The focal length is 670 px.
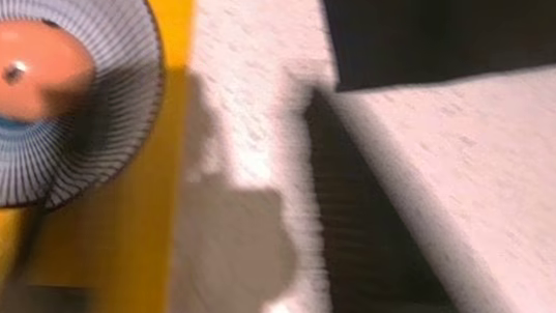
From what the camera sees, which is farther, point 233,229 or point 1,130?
point 233,229

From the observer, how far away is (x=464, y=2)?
1.240ft

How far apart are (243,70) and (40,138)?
11.1 centimetres

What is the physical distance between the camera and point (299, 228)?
0.321 m

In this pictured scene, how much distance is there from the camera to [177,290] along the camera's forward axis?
294mm

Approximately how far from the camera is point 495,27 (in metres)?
0.383

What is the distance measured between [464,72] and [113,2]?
0.197 m

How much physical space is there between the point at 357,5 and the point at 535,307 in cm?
17.2

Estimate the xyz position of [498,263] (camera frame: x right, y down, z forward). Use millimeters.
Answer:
(105, 52, 357)

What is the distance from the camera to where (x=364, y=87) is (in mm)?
347

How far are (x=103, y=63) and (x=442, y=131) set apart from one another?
182 mm

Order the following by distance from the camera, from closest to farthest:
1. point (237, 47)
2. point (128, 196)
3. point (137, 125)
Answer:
1. point (137, 125)
2. point (128, 196)
3. point (237, 47)

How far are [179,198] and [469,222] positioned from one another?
147 millimetres

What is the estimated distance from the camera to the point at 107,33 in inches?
10.17

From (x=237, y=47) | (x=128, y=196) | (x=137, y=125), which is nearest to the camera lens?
(x=137, y=125)

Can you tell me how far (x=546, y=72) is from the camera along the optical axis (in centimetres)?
39.0

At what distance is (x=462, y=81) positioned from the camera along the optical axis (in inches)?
14.52

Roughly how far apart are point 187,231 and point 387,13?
0.510 feet

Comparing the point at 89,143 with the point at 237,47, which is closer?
the point at 89,143

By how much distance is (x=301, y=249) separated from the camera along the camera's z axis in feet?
1.053

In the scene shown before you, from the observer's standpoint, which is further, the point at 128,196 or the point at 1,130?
the point at 128,196

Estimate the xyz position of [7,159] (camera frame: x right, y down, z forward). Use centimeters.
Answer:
(-10.2, 0.1, 24.0)

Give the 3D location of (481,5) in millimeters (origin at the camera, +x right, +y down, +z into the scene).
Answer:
(106, -81, 382)
